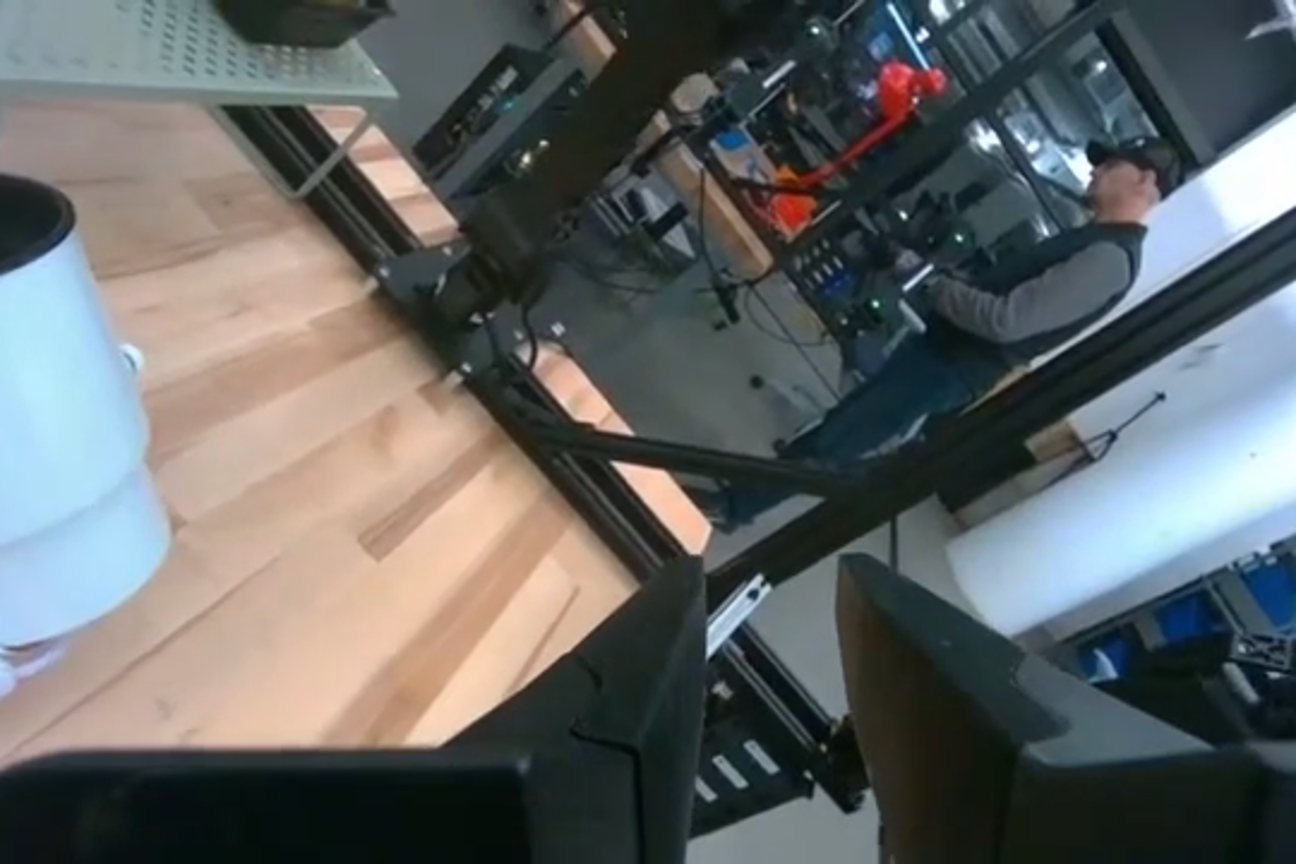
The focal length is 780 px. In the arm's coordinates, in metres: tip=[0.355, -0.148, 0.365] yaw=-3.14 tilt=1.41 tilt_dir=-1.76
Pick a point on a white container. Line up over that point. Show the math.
White container: pixel (49, 514)
Going straight down, the gripper lands: below the image
Offset right in the image ≈ -0.082 m
Offset up in the image ≈ 0.129 m
Image right, in the arm's axes = (cos(yaw), sin(yaw)) = (cos(-3.14), sin(-3.14)) = (-1.000, -0.002)
Image up, in the arm's axes = (-sin(yaw), cos(yaw)) = (0.002, -1.000)
Move = offset right * image right + offset up * image up = -0.082 * (-1.000, -0.002) + 0.129 * (0.002, -1.000) = (0.082, -0.129) m
New position = tip + move = (0.355, -0.148) + (0.082, -0.129) = (0.437, -0.277) m
Distance to move = sqrt(0.082^2 + (-0.129)^2) = 0.153 m
Already lined up (within 0.02 m)? 0.153 >= 0.02, so no
